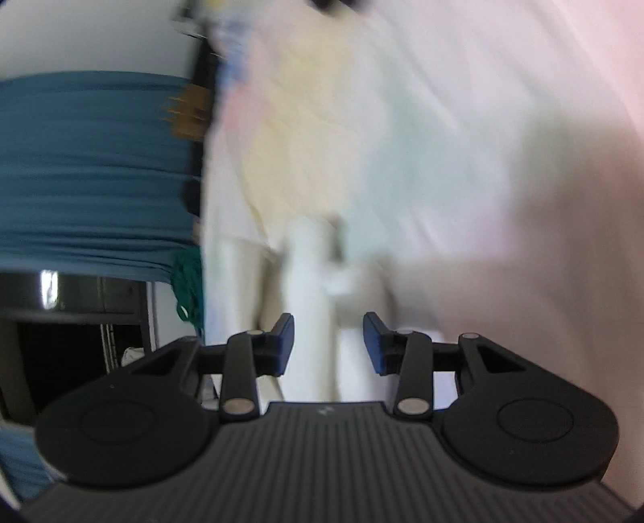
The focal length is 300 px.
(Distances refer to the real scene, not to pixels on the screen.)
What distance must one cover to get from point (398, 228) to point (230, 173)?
18.46 inches

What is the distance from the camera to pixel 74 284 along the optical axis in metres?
1.46

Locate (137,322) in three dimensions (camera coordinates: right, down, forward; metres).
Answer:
(-1.263, 0.460, 1.659)

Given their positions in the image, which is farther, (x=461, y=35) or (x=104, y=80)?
(x=104, y=80)

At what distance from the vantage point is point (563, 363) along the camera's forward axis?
102mm

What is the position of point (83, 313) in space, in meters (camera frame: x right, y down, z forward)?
(-1.630, 0.407, 1.481)

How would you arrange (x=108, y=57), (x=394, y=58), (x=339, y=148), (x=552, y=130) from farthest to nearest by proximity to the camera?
(x=108, y=57), (x=339, y=148), (x=394, y=58), (x=552, y=130)

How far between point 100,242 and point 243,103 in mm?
1474

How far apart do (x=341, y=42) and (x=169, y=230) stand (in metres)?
1.70

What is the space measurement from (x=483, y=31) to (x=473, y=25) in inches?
0.41

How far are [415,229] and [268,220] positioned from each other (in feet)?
0.85

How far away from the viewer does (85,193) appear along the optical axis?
4.504ft

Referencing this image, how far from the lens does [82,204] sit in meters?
1.36

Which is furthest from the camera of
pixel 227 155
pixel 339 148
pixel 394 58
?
pixel 227 155

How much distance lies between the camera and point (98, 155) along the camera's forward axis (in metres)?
1.41

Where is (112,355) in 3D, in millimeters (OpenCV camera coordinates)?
(-1629, 780, 1734)

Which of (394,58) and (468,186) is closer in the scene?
(468,186)

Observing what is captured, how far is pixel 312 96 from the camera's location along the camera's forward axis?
0.30 metres

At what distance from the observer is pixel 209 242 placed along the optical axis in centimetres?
67.3

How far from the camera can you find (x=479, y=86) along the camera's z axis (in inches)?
5.56

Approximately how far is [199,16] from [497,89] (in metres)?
1.74

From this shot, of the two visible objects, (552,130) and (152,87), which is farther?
(152,87)

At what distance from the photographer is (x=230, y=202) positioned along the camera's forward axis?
55.6 centimetres
